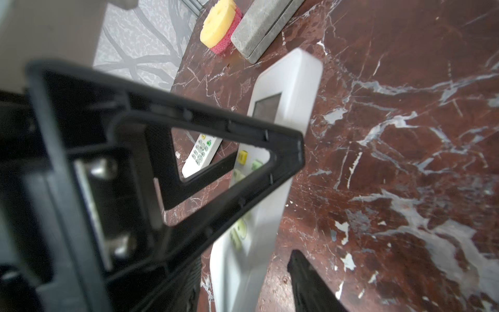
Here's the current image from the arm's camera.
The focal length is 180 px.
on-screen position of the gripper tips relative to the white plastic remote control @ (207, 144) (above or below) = below
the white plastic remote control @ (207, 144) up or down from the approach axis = down
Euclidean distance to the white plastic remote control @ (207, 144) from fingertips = 228 mm
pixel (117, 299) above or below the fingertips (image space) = below
